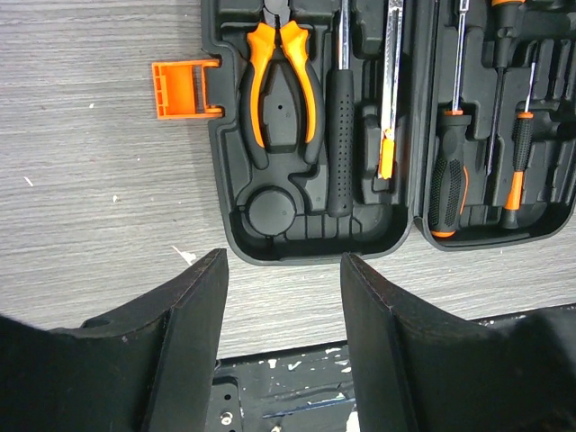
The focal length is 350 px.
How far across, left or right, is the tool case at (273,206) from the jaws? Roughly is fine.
Left 0.01 m.
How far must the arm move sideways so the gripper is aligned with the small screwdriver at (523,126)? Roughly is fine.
Right 0.19 m.
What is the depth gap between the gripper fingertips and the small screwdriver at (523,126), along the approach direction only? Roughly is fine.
0.15 m.
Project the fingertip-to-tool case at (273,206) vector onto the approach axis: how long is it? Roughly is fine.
0.09 m.
